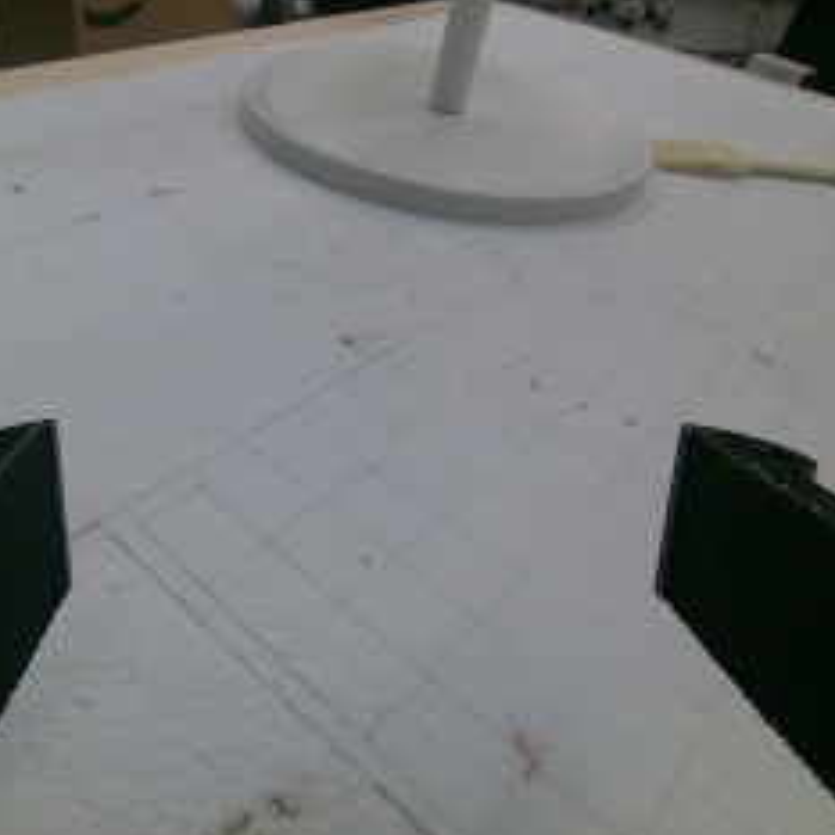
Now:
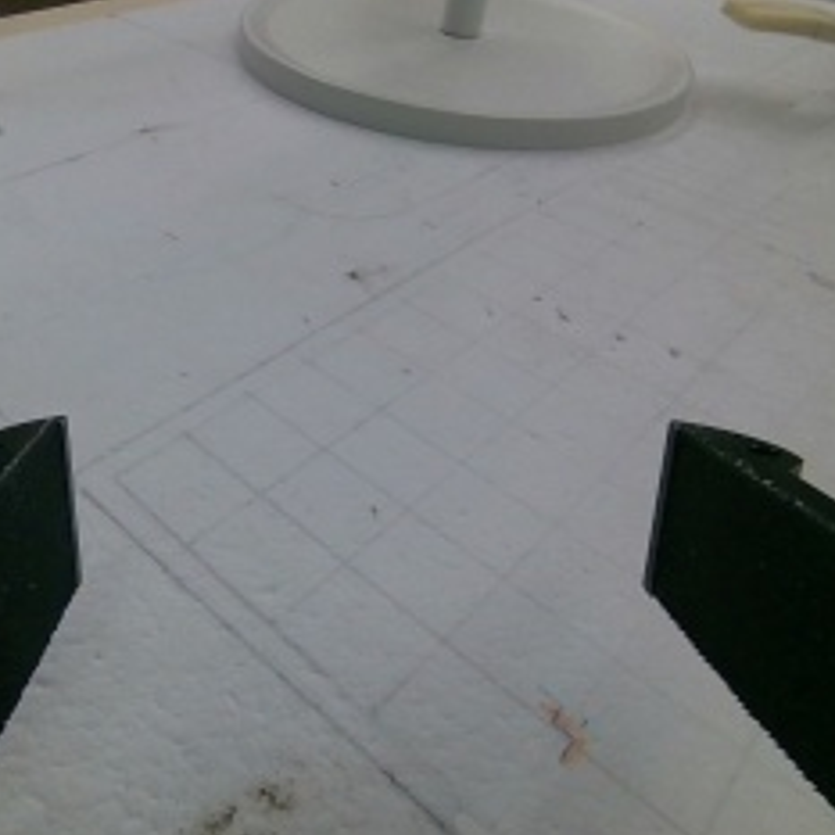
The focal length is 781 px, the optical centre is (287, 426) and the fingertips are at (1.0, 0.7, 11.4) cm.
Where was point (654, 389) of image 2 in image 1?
[612, 454]
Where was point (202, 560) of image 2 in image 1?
[217, 599]
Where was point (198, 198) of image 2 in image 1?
[207, 262]
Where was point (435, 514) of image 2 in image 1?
[419, 562]
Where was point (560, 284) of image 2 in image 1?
[532, 355]
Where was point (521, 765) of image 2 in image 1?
[491, 782]
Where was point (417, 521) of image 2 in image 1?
[404, 569]
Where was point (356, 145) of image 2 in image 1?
[349, 214]
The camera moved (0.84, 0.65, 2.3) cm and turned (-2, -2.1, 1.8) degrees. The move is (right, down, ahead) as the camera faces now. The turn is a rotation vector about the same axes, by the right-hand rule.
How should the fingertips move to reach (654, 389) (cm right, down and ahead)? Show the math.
Same point in image 1: (612, 454)
Lens distortion: small
Corrected for the turn = (612, 454) rotated by (2, 2.1, -1.8) degrees = (646, 416)
Disparity in y = 416 - 389 = 27 px
Pixels from centre = 416 - 426 = -10 px
Depth = (focal length · move down - pixels from centre · move ahead) / disparity = (781 · 0.65 - (-10) · 2.3) / 27 = (507.65 - (-23)) / 27 = 530.65 / 27 = 19.7 cm
Right of the camera = (x - centre x) · depth / focal length = (654 - 287) · 19.7 / 781 = 9.3 cm
Down from the camera = (y - centre y) · depth / focal length = (389 - 426) · 19.7 / 781 = -0.9 cm
Offset = (right, down, depth) - fingertips = (9.3, -0.9, 19.7) - (1.0, 0.7, 11.4) = (8.3, -1.6, 8.3) cm
Is that point where the fingertips would close? no
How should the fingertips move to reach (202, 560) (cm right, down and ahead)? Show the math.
Same point in image 1: (217, 599)
Lens distortion: small
Corrected for the turn = (217, 599) rotated by (2, 2.1, -1.8) degrees = (251, 572)
Disparity in x = 251 - 202 = 49 px
Pixels from centre = 251 - 287 = -36 px
Depth = (focal length · move right - pixels from centre · move ahead) / disparity = (781 · 0.84 - (-36) · 2.3) / 49 = (656.04 - (-82.8)) / 49 = 738.84 / 49 = 15.1 cm
Right of the camera = (x - centre x) · depth / focal length = (202 - 287) · 15.1 / 781 = -1.6 cm
Down from the camera = (y - centre y) · depth / focal length = (560 - 426) · 15.1 / 781 = 2.6 cm
Offset = (right, down, depth) - fingertips = (-1.6, 2.6, 15.1) - (1.0, 0.7, 11.4) = (-2.6, 1.9, 3.7) cm
Is that point where the fingertips would close? no
